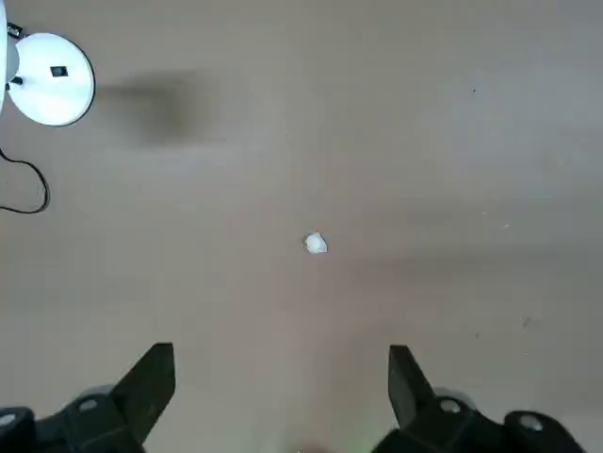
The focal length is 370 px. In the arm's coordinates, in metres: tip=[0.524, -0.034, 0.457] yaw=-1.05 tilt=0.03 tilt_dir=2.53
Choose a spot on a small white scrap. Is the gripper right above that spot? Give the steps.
Small white scrap: at (317, 245)
Where the gripper would land: (310, 224)
Error right in the picture ~ 0.011 m
Error up in the picture ~ -0.035 m
Picture right, in the arm's axes = (cos(yaw), sin(yaw)) = (cos(-1.05), sin(-1.05)) = (0.498, -0.867)
Picture up, in the arm's axes = (-sin(yaw), cos(yaw)) = (0.867, 0.498)
Move = error right * picture right + error up * picture up = 0.011 * (0.498, -0.867) + (-0.035) * (0.867, 0.498) = (-0.025, -0.027) m
Goal = tip + move = (0.524, -0.034) + (-0.025, -0.027) = (0.499, -0.061) m
Distance to move = sqrt((-0.025)**2 + (-0.027)**2) = 0.037 m
Lined up (within 0.02 m)? 0.037 >= 0.02, so no
